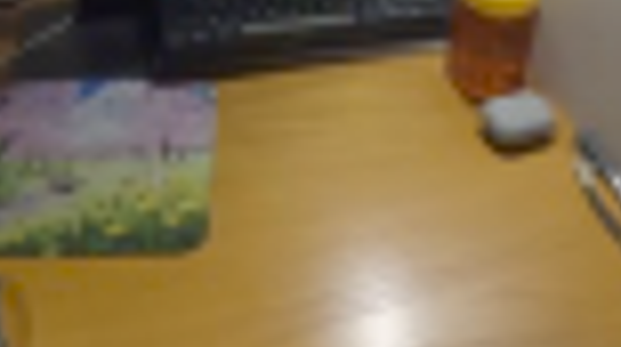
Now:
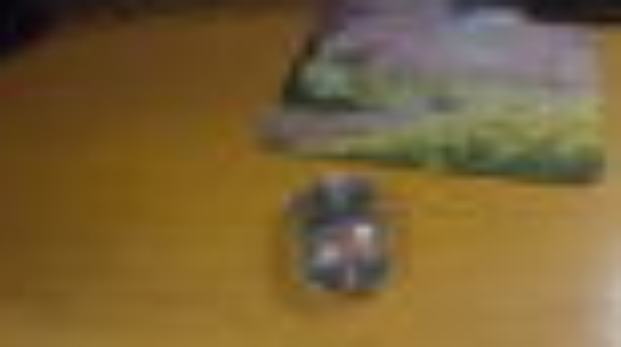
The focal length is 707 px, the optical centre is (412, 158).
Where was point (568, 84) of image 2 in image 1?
[183, 148]
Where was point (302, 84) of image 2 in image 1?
out of view
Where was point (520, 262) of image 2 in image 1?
[127, 336]
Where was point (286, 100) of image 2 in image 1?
out of view
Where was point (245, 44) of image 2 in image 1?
out of view
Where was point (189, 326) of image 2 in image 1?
out of view
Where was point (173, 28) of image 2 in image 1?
out of view
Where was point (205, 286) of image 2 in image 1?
out of view
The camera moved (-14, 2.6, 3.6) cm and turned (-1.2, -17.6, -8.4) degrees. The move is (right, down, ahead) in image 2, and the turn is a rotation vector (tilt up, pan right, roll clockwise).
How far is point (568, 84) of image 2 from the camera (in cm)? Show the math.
In image 1: (183, 148)
Lens distortion: too large to triangulate
Estimated depth ~ 60.1 cm
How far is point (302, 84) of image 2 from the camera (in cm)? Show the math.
In image 1: out of view, so can't triangulate
Estimated depth ~ 59.7 cm
